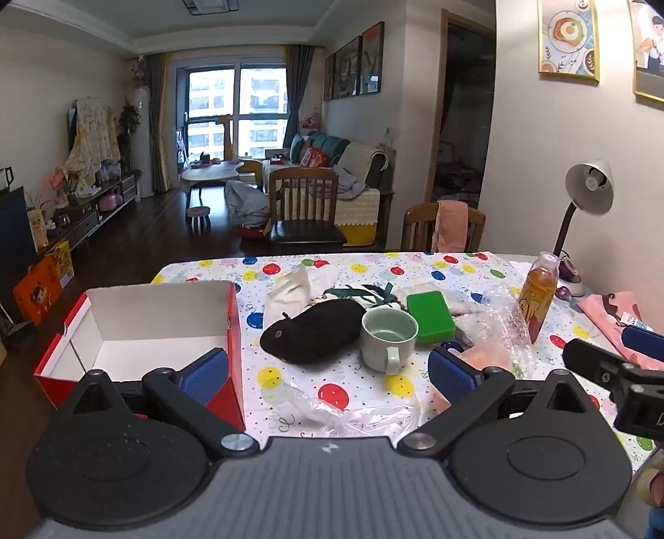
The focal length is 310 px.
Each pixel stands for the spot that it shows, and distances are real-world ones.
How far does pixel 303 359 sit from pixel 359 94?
9.823 ft

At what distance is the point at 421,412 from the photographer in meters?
0.39

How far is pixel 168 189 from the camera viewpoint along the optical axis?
429.2cm

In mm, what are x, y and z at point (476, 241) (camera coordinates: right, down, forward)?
(700, -169, 1360)

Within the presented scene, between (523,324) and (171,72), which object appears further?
(171,72)

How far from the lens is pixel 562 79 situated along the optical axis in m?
0.71

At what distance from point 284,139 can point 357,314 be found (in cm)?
473.1

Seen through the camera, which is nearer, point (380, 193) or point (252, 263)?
point (252, 263)

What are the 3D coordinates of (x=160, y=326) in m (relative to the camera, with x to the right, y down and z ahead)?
(-0.290, 0.085, 0.478)

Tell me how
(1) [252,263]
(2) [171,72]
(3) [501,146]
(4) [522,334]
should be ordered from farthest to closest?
(2) [171,72] → (3) [501,146] → (1) [252,263] → (4) [522,334]

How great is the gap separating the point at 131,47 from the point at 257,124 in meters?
2.49

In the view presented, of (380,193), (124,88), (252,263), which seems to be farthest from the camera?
(124,88)

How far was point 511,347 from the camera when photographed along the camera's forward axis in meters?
0.47

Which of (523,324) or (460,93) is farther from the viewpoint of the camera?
(460,93)

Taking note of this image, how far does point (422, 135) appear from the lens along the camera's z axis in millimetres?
2110

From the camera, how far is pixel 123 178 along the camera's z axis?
3.26m

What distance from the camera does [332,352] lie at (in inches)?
17.94

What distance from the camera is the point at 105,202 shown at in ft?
9.28

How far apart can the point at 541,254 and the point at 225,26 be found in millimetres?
4642

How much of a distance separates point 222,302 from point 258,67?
4974 millimetres

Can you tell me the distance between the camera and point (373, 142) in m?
2.52

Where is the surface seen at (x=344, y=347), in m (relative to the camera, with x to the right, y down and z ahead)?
(0.025, 0.119, 0.512)

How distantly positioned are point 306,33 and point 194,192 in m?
2.69
